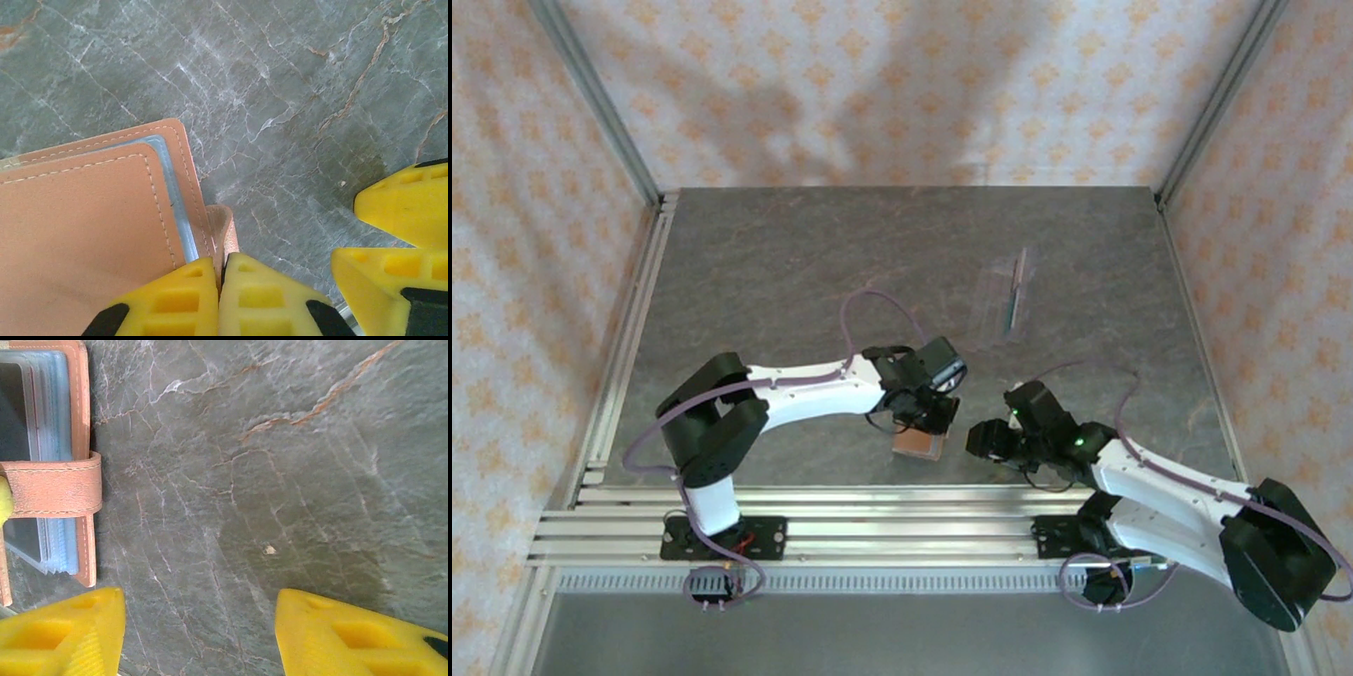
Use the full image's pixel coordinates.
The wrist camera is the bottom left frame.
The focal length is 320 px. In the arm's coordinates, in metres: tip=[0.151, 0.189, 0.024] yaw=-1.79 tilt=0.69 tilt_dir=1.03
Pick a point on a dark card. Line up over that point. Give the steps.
Dark card: at (5, 401)
Going straight down, the gripper lands at: (226, 583)
Error right in the image ≈ -0.076 m
Error up in the image ≈ 0.057 m
Image right, in the arm's axes = (cos(yaw), sin(yaw)) = (cos(-1.79), sin(-1.79)) = (-0.217, -0.976)
Image up, in the arm's axes = (-sin(yaw), cos(yaw)) = (0.976, -0.217)
Move = error right × image right + error up × image up = -0.076 × (-0.217, -0.976) + 0.057 × (0.976, -0.217) = (0.072, 0.062) m
Target = tip + move = (0.151, 0.189) + (0.072, 0.062) = (0.223, 0.251) m
Length of the move = √(0.072² + 0.062²) = 0.095 m
Lined up before moving (within 0.02 m)? 0.095 ≥ 0.02, so no
